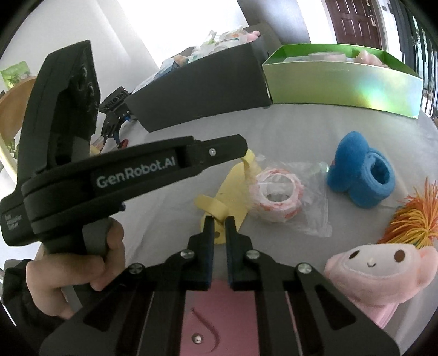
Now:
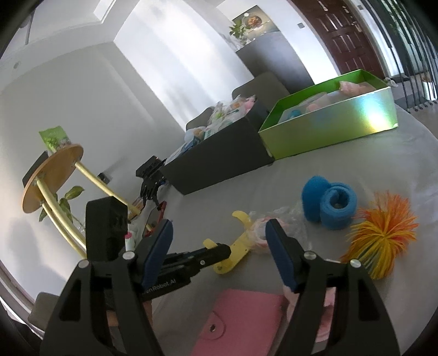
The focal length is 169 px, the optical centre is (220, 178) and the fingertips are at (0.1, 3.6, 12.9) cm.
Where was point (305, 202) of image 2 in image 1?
[345, 161]
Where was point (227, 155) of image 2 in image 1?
[213, 86]
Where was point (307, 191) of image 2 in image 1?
[351, 146]
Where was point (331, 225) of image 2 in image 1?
[364, 202]
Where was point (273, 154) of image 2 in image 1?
[272, 95]
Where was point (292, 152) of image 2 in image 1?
[297, 99]
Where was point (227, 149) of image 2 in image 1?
[215, 78]
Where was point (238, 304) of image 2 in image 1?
[234, 308]
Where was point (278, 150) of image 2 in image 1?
[280, 92]
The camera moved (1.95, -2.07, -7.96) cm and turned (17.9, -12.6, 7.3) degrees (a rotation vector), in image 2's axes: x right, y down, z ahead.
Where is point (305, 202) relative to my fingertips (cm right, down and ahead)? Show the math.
Same point in image 1: (345, 161)
Lens distortion: too large to triangulate
Depth by eye ~ 15.8 cm
Right of the camera ~ 8.9 cm
Down from the camera ~ 2.5 cm
From the fingertips = (right, down, depth) - fingertips = (8.9, 2.5, 15.8) - (0.1, 3.6, 12.9) = (8.8, -1.1, 2.9) cm
Between the fingers? no
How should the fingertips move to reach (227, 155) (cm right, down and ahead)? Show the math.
Same point in image 1: (213, 86)
Lens distortion: too large to triangulate
Depth by eye ~ 36.8 cm
Right of the camera ~ 1.4 cm
Down from the camera ~ -4.9 cm
From the fingertips = (right, down, depth) - fingertips = (1.4, -4.9, 36.8) - (0.1, 3.6, 12.9) = (1.3, -8.5, 23.9) cm
Between the fingers? no
